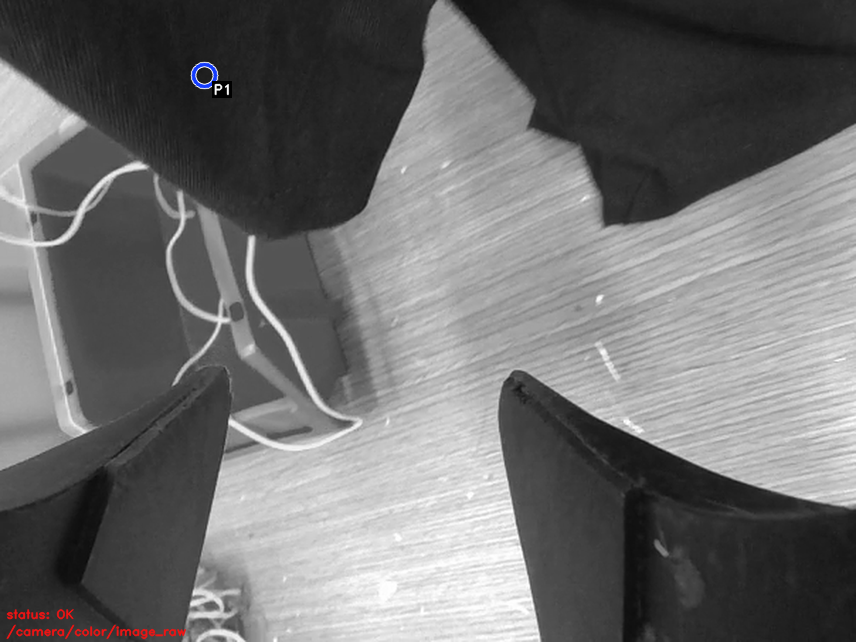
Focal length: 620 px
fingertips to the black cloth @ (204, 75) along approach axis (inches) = 0.6
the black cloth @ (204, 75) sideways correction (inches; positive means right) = -1.0
